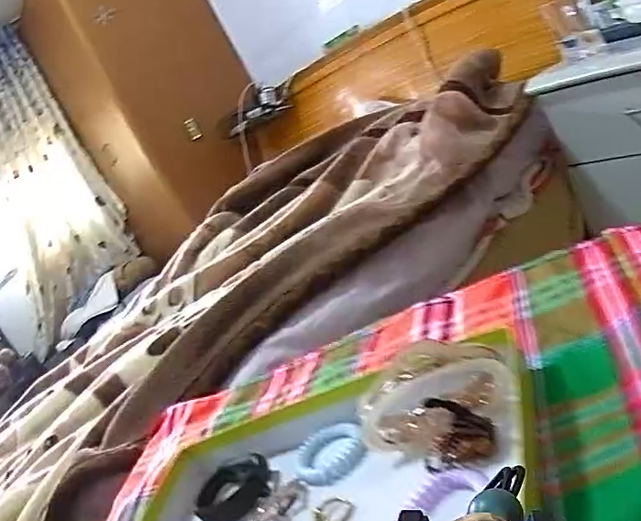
**Question:** please estimate depth for the spot at pixel (462,489)
**Answer:** around 25.7 centimeters

**Question:** How far off is the spot at pixel (228,212) from whoever took this picture?
**Answer:** around 160.0 centimeters

**Question:** how far away is the spot at pixel (147,514) from the camera in this shot
**Answer:** around 36.7 centimeters

**Question:** How much is the distance from the spot at pixel (462,489) to the spot at pixel (306,180)?
**Answer:** around 128.7 centimeters

**Question:** which is deeper the spot at pixel (372,249) or the spot at pixel (340,414)
**Answer:** the spot at pixel (372,249)

**Question:** The spot at pixel (458,231) and the spot at pixel (147,514): distance?
**Answer:** around 59.4 centimeters

